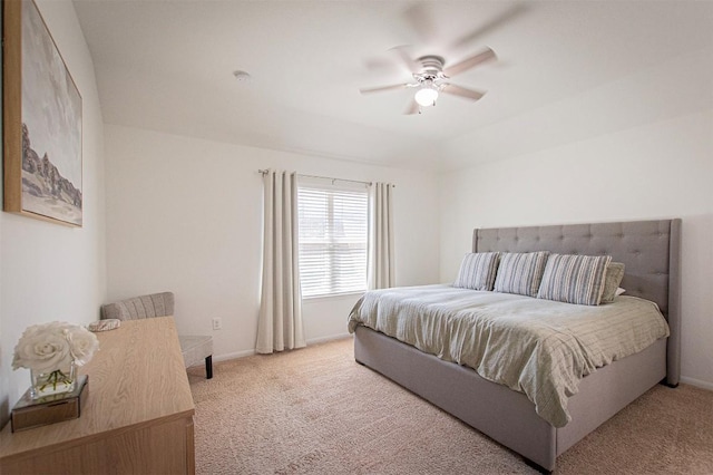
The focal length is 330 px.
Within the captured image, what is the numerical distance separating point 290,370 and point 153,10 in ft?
9.78

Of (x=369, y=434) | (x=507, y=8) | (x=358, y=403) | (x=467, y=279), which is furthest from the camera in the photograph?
(x=467, y=279)

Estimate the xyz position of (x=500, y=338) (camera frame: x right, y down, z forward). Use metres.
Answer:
(0.91, 0.63, 2.08)

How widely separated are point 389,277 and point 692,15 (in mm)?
3580

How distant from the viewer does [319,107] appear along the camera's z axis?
327 centimetres

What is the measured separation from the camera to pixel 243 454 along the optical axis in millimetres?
1996

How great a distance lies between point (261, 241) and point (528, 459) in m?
3.04

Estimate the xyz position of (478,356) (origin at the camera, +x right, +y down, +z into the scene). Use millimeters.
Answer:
(811, 789, 2201)

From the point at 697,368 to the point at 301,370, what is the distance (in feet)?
11.4

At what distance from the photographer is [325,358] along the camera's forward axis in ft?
11.8

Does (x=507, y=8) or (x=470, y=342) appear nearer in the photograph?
(x=507, y=8)

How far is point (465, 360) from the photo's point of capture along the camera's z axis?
2.28 meters

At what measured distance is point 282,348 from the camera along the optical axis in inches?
147

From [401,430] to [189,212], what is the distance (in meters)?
2.79

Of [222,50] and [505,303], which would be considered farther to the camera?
[505,303]

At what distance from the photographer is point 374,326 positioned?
3.20 metres

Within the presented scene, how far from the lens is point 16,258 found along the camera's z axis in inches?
40.3

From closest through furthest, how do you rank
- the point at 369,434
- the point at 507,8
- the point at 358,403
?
the point at 507,8 < the point at 369,434 < the point at 358,403

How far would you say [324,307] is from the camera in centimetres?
422

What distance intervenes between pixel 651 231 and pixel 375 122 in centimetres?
281

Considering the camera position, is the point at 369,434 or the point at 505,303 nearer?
the point at 369,434

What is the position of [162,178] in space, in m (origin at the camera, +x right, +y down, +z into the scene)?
(-1.91, -0.57, 3.25)

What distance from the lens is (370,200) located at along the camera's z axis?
179 inches
